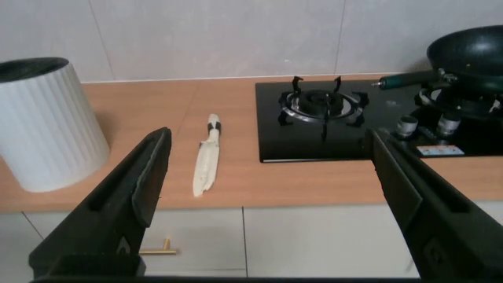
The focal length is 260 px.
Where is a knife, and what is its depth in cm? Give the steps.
Pixel: (207, 153)
Edges: (198, 154), (218, 157)
Apparent size = sqrt((218 - 198)^2 + (157 - 154)^2) = 20 px
Physical size: about 4.0 cm
Depth = focal length * physical size / apparent size = 260 * 4.0 / 20 = 52.0 cm
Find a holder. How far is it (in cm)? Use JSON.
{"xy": [48, 122], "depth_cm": 40.5}
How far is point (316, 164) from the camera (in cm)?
49.2
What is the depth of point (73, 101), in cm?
43.9
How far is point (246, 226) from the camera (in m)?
0.496
